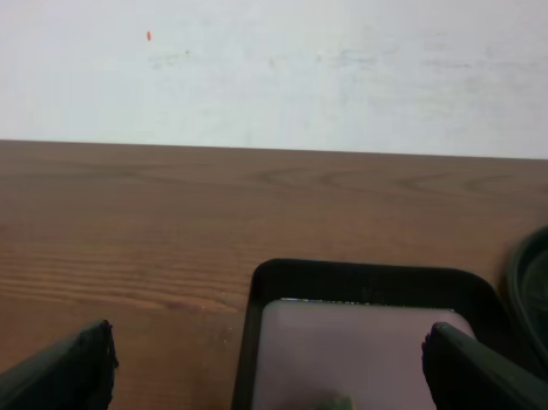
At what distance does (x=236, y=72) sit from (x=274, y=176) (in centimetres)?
15.5

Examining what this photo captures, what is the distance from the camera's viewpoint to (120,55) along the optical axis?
20.52 inches

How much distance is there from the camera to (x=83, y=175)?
1.671 feet

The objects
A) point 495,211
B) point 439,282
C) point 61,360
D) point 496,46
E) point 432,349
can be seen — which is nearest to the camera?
point 61,360

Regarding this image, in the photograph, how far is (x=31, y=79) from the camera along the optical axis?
1.789ft

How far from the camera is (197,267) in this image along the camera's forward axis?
359 millimetres

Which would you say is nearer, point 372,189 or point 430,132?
point 372,189

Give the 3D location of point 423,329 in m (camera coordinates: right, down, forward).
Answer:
(0.117, 0.098, 0.299)

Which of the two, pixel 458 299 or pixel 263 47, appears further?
pixel 263 47

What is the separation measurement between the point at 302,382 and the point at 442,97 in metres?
0.447

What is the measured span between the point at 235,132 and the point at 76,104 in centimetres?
24.0

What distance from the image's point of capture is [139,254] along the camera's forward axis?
0.372 meters

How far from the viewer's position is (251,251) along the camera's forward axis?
15.04 inches

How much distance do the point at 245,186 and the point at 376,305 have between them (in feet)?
0.775

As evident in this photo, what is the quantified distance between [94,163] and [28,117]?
147 mm

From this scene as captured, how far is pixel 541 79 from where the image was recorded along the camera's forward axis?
520 millimetres

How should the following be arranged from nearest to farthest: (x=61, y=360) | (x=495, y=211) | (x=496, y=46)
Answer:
(x=61, y=360)
(x=495, y=211)
(x=496, y=46)

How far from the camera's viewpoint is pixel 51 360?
0.229 feet

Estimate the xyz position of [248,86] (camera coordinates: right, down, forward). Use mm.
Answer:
(-37, -168, 537)

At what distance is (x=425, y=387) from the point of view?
257mm

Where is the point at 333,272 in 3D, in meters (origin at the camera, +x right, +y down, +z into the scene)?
(0.049, 0.055, 0.312)

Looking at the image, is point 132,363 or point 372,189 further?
point 372,189

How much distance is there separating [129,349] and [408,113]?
1.546ft
